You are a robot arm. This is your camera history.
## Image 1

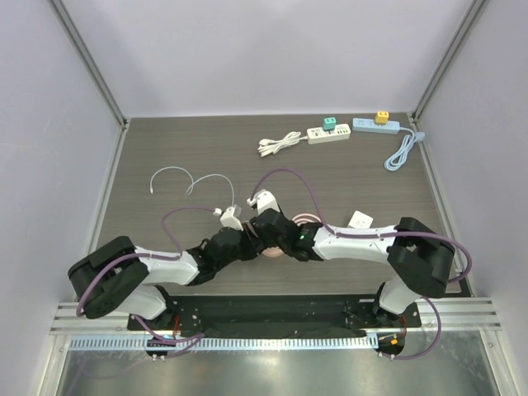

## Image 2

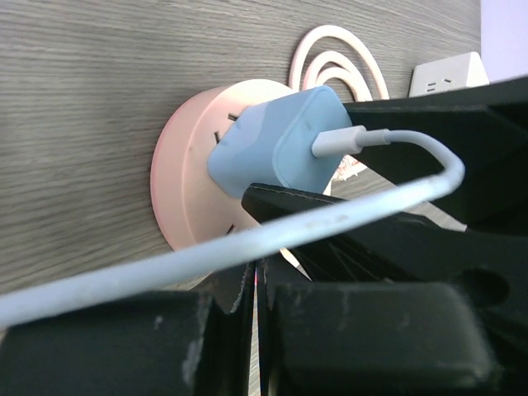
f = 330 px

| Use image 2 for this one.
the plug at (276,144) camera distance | 10.6 cm |
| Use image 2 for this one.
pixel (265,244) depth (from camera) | 6.1 cm |
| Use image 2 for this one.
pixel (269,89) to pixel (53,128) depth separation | 3.2 cm |
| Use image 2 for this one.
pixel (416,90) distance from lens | 32.7 cm |
